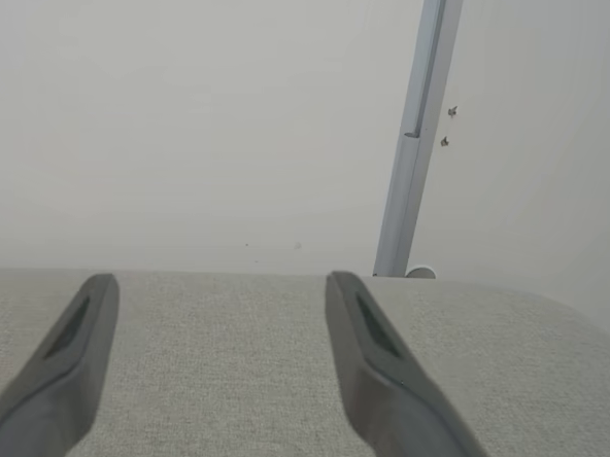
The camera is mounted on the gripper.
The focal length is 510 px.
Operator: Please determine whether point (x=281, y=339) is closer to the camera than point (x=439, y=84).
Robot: Yes
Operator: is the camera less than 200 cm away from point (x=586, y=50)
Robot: Yes
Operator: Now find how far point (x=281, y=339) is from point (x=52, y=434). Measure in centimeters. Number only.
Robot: 31.2
